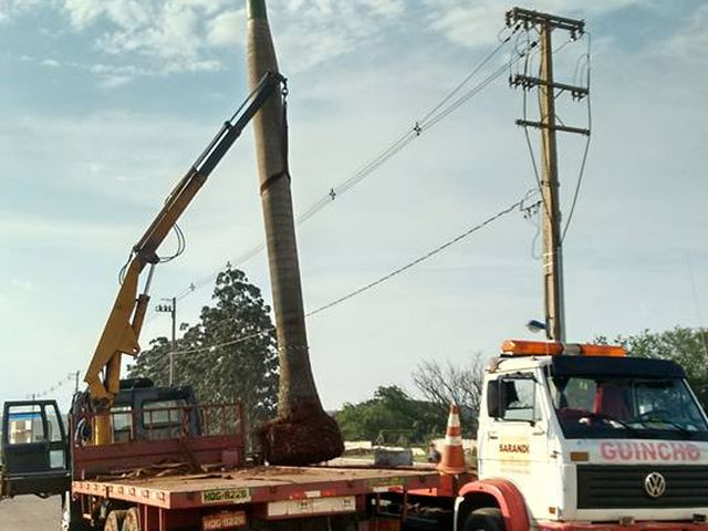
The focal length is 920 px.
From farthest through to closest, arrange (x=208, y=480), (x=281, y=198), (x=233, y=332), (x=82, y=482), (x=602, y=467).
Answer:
(x=233, y=332)
(x=281, y=198)
(x=82, y=482)
(x=208, y=480)
(x=602, y=467)

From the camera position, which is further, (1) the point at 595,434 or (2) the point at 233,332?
(2) the point at 233,332

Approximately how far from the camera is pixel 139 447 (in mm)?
13188

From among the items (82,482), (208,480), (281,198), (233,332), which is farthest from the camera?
(233,332)

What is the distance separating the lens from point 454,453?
1053 cm

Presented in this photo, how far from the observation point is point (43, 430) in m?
15.5

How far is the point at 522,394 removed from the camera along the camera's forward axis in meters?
9.16

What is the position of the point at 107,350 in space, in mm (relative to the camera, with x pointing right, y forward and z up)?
(-4105, 15391, -1412)

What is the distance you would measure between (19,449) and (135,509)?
6108 mm

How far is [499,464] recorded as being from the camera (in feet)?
30.6

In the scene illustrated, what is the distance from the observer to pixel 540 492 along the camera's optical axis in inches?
339

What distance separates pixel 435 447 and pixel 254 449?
4.64m

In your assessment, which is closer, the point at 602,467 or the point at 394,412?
the point at 602,467

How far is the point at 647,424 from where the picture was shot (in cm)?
877

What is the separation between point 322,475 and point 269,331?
140ft

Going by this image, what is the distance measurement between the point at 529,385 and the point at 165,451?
6.36 m

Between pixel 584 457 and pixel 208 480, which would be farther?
pixel 208 480

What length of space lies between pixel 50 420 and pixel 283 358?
13.4ft

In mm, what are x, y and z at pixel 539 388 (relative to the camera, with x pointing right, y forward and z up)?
(1785, 8891, -1188)

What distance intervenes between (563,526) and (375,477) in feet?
6.60

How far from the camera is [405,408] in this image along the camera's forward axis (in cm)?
5509

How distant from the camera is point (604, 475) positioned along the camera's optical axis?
27.3ft

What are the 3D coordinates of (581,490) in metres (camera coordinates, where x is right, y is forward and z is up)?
(2.05, 8.30, -2.03)
